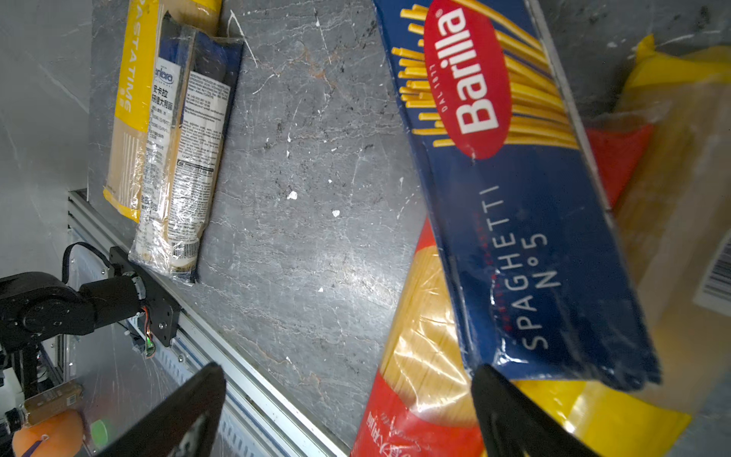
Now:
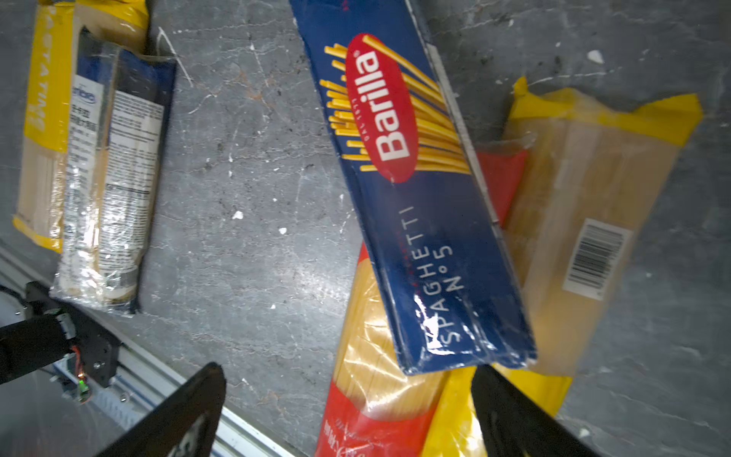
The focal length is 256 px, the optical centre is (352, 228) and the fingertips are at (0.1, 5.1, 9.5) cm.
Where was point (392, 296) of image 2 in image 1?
[461, 288]
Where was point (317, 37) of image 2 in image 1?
[392, 3]
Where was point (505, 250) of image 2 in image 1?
[620, 244]
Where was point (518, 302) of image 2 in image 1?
[638, 310]
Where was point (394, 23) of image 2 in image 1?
out of view
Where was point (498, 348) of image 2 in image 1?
[603, 363]
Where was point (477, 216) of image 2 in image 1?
[584, 200]
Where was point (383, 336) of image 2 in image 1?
[441, 332]
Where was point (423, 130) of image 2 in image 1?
[519, 97]
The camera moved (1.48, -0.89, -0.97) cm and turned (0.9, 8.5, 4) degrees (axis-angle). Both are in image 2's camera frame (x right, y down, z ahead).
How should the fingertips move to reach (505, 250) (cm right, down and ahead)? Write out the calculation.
Match in image 1: (620, 244)
Lens distortion: small
Without the rotation = (620, 244) rotated by (-0.9, -8.5, -4) degrees = (551, 231)
Parallax in x = 551 - 505 = 46 px
Pixels from centre = 551 - 352 = 199 px
Depth = (focal length · move right - pixels from centre · move ahead) / parallax = (256 · 1.48 - 199 · (-0.97)) / 46 = (378.88 - (-193.03)) / 46 = 571.91 / 46 = 12.4 cm
Right of the camera = (x - centre x) · depth / focal length = (505 - 352) · 12.4 / 256 = 7.4 cm
Down from the camera = (y - centre y) · depth / focal length = (250 - 228) · 12.4 / 256 = 1.1 cm
Offset = (right, down, depth) - fingertips = (7.4, 1.1, 12.4) - (0.1, 5.1, 9.5) = (7.3, -4.0, 2.9) cm
Between the fingers? no
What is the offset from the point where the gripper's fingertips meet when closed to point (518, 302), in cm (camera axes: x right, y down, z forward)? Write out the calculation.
Match in image 1: (638, 310)
Lens distortion: small
Without the rotation = (638, 310) rotated by (-0.9, -8.5, -4) degrees = (569, 287)
Parallax in x = 569 - 518 = 51 px
Pixels from centre = 569 - 352 = 217 px
Depth = (focal length · move right - pixels from centre · move ahead) / parallax = (256 · 1.48 - 217 · (-0.97)) / 51 = (378.88 - (-210.49)) / 51 = 589.37 / 51 = 11.6 cm
Right of the camera ≈ 7.6 cm
Down from the camera ≈ 3.1 cm
Offset = (right, down, depth) - fingertips = (7.6, 3.1, 11.6) - (0.1, 5.1, 9.5) = (7.5, -2.0, 2.1) cm
Between the fingers? no
